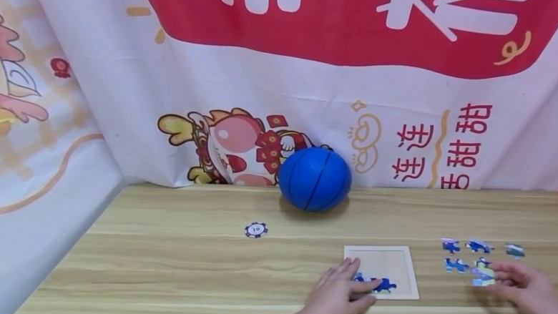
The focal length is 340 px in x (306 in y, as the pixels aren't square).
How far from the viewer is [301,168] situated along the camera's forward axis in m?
0.600

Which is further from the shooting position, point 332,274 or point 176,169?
point 176,169

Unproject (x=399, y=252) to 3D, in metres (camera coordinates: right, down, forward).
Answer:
(0.199, 0.177, 0.537)

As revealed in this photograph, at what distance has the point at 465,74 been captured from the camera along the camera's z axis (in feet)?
1.807

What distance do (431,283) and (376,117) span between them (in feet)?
1.105

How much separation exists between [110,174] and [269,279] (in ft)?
1.343

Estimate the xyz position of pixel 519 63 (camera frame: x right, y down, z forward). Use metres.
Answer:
(0.399, -0.177, 0.523)

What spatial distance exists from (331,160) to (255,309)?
285 millimetres

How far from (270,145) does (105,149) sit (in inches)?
12.19

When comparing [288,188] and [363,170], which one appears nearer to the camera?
[288,188]

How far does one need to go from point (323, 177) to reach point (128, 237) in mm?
355

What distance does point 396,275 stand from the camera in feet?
1.642

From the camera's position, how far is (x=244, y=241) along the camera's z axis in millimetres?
607

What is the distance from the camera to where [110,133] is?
2.299 feet

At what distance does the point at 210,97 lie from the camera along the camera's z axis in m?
0.669

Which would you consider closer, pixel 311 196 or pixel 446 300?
pixel 446 300

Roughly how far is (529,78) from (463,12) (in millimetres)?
174

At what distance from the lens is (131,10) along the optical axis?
23.59 inches

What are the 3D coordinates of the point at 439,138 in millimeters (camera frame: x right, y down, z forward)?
(312, -43, 634)

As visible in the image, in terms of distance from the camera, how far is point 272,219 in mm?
651

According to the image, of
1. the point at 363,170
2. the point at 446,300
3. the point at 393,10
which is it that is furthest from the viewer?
the point at 363,170

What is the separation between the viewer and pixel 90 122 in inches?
28.22

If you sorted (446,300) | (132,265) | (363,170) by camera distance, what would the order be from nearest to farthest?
(446,300)
(132,265)
(363,170)
